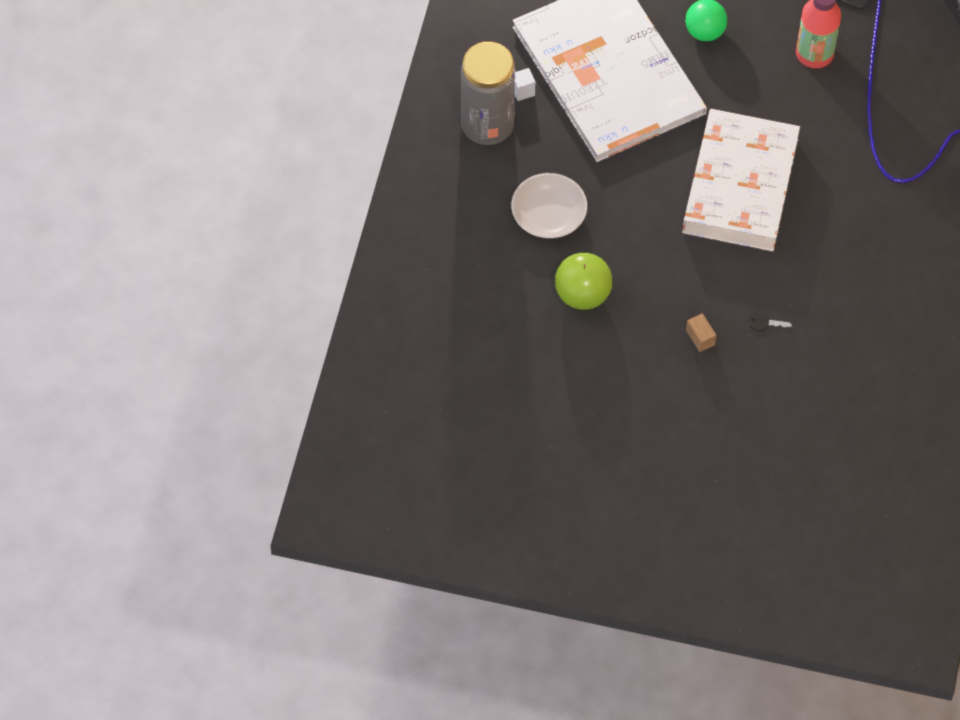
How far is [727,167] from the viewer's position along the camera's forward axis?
4.079 meters

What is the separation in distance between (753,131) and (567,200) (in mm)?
267

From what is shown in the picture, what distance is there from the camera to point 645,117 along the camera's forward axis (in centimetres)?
413.5

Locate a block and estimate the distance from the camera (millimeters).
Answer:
(701, 332), 3968 millimeters

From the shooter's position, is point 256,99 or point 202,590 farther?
point 256,99

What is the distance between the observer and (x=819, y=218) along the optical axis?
408.2 centimetres

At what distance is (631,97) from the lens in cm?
415.0

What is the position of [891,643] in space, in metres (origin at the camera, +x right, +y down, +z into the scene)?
(0.509, 0.351, 3.792)

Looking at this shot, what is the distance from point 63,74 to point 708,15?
1.331m

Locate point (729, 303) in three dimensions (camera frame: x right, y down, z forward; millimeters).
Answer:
(327, -74, 4020)

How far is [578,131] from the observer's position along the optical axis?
4144 millimetres

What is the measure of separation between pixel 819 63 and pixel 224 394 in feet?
3.733

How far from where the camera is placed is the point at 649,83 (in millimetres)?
4161

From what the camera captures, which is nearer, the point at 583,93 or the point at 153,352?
the point at 583,93

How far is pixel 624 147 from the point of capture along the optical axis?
4.131 m

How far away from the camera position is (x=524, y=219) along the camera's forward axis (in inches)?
160.27

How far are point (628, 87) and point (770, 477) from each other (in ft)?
1.982

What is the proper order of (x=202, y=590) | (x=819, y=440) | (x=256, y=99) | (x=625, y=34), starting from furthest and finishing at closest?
(x=256, y=99) > (x=202, y=590) > (x=625, y=34) > (x=819, y=440)
